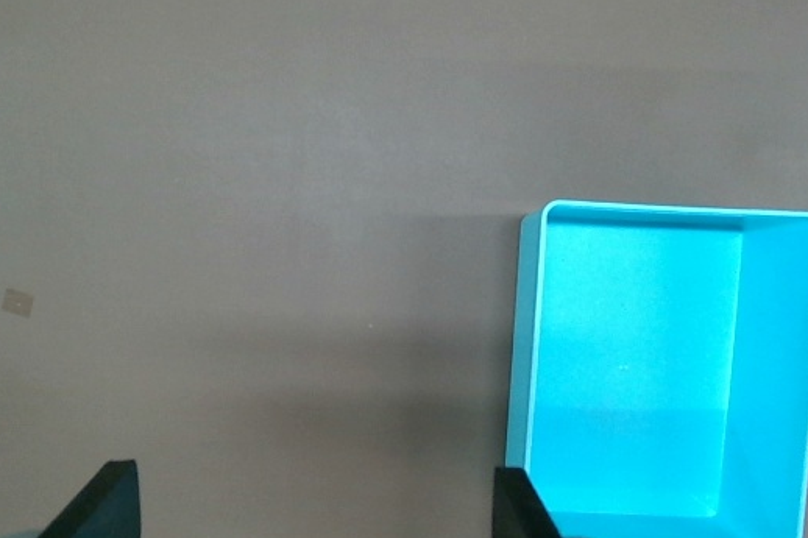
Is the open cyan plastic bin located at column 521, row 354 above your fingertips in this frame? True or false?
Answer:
true
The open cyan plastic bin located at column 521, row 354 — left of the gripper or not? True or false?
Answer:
false
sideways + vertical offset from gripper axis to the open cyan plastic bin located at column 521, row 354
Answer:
right by 0.162 meters and down by 0.071 meters
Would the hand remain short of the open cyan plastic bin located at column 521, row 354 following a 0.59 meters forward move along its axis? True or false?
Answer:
false
